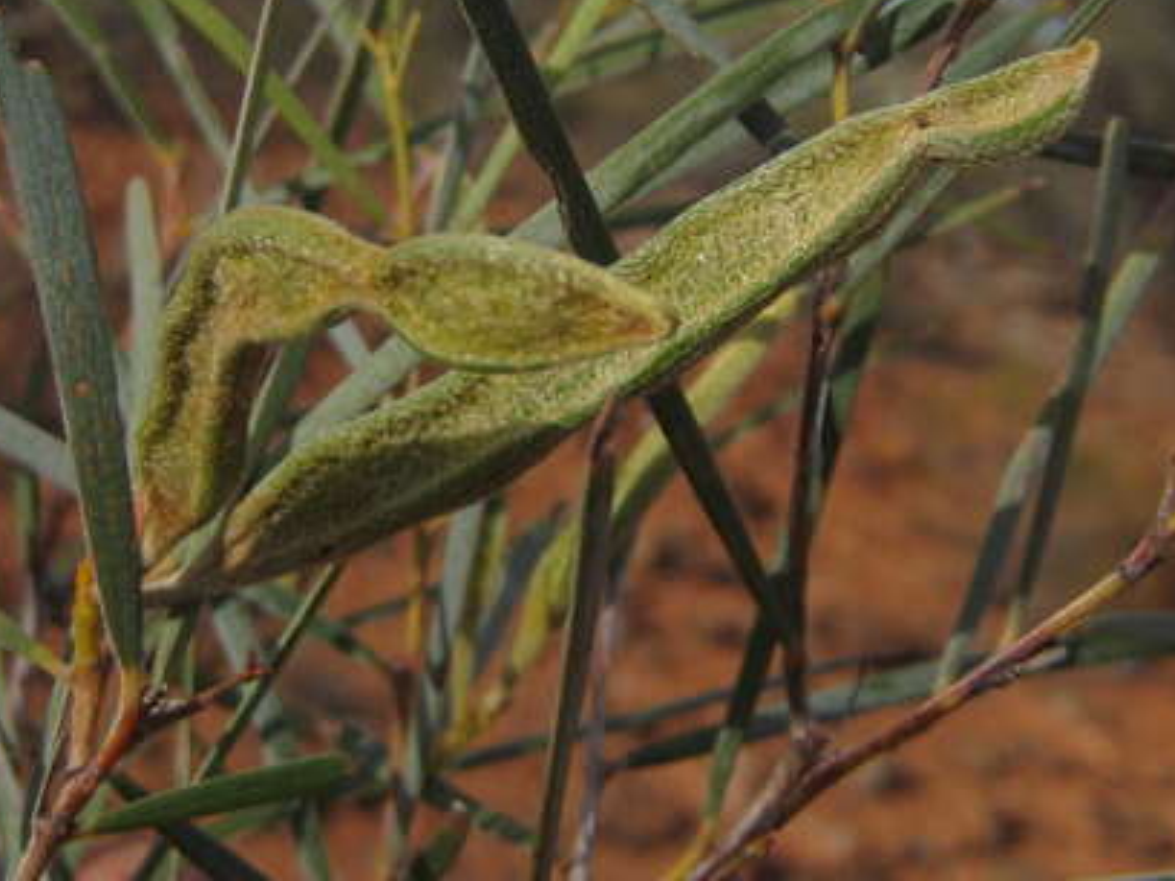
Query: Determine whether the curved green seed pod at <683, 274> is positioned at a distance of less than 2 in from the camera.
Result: no
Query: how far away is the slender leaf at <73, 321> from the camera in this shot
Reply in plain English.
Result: The slender leaf at <73, 321> sits about 4.6 in away.
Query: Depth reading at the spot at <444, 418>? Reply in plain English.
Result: Maybe 4.6 in.
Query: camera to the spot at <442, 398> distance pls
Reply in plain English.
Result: It's roughly 4.6 in from the lens.
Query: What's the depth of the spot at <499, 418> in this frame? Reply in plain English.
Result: Somewhere near 4.6 in.
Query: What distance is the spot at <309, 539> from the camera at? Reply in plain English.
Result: Depth: 4.7 in.
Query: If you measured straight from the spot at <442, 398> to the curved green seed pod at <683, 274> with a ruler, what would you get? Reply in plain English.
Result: Roughly 0.6 in.
